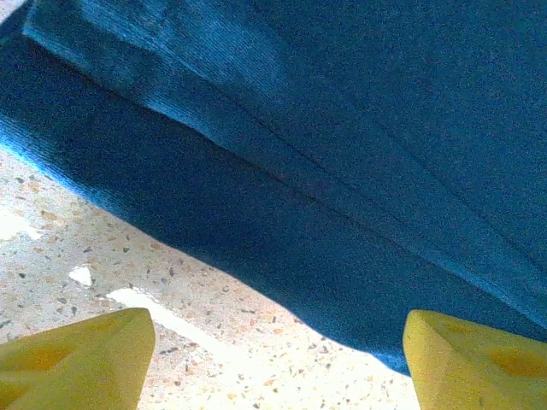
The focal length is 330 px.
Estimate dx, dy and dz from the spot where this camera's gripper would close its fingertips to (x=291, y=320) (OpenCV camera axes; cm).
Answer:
(0.7, 1.7, 5.2)

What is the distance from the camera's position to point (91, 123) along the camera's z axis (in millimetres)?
106

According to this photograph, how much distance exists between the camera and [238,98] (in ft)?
0.38

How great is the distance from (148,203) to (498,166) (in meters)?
0.15

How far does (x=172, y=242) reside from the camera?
4.71 inches

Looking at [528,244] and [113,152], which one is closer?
[113,152]

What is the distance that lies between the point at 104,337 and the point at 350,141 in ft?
0.34

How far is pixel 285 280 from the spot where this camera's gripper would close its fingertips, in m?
0.04

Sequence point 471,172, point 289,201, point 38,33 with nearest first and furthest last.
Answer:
1. point 38,33
2. point 289,201
3. point 471,172

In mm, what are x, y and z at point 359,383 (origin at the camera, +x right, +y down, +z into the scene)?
(43, 89, 164)

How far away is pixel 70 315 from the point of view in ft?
0.39

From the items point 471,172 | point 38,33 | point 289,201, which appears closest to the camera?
point 38,33

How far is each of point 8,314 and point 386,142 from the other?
15.3 cm

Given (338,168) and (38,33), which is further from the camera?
(338,168)

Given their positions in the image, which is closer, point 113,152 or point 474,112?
point 113,152

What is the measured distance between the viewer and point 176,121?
0.11 m

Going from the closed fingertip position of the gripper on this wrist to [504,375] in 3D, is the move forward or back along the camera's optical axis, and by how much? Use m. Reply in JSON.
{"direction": "back", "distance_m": 0.034}

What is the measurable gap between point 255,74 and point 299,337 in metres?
0.11

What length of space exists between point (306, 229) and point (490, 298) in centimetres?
10.7

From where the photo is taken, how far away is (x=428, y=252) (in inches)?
5.95

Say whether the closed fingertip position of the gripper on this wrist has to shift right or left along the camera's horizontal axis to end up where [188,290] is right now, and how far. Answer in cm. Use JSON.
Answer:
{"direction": "left", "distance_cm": 3.4}

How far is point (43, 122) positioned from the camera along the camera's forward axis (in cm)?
10.1

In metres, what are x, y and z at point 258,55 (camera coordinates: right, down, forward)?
(-0.005, -0.051, 0.114)

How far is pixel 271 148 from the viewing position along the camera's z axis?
0.12 m

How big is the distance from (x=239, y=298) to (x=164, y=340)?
33 mm

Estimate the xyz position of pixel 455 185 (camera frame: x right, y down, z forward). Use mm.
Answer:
(83, -9, 151)

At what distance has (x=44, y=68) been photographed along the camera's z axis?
10.0cm
